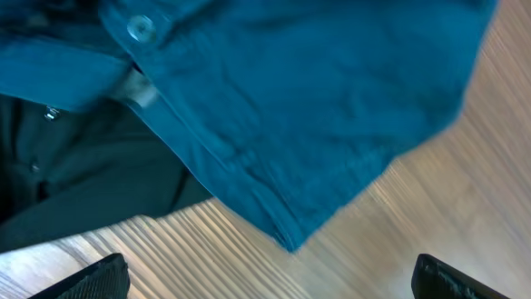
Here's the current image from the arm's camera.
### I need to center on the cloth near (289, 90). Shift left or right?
Right.

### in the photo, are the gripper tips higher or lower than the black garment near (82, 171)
Lower.

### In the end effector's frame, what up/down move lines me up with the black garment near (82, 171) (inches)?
1.0 in down.

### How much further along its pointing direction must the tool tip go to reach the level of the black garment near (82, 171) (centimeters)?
11.8 cm.

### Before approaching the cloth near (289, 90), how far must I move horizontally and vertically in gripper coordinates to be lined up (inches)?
0.5 in right, 0.8 in up.

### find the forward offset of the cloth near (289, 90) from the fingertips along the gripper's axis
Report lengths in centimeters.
16.7 cm.

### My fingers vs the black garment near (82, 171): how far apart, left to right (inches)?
5.5 in left.

